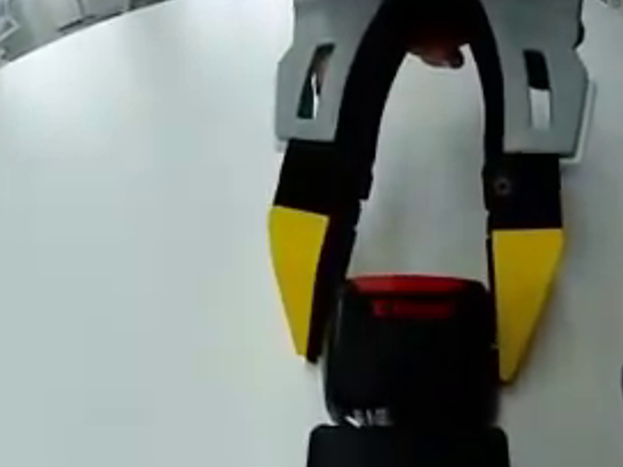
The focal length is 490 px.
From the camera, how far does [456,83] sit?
0.287 metres

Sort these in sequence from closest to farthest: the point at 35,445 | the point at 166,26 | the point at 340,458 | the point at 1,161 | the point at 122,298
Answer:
1. the point at 340,458
2. the point at 35,445
3. the point at 122,298
4. the point at 1,161
5. the point at 166,26

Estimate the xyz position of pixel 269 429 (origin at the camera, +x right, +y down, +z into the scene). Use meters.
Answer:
(-0.015, 0.060, 0.143)

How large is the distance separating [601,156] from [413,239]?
4.77 inches

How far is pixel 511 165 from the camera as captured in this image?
0.129m

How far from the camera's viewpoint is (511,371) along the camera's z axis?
0.131 meters

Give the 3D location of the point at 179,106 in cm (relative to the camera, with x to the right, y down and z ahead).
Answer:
(-9.1, -9.0, 31.9)

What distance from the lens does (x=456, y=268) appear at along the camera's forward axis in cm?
17.7

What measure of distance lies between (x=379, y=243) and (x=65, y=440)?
0.471 ft

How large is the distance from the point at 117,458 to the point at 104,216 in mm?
137

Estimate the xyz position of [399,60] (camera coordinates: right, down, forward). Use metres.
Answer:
(0.030, -0.067, 0.175)

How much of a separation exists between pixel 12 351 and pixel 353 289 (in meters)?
0.161

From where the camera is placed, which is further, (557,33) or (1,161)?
(1,161)

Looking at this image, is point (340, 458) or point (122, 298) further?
point (122, 298)

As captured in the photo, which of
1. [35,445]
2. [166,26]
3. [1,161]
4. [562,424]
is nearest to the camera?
[562,424]

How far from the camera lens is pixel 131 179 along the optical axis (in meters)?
0.262

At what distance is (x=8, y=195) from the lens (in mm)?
292

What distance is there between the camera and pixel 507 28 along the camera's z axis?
133 mm

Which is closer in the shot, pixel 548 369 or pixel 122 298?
pixel 548 369

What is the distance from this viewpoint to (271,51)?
1.191ft

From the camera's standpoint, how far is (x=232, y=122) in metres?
0.285

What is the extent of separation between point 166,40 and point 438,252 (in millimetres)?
390

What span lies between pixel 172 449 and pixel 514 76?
157 mm
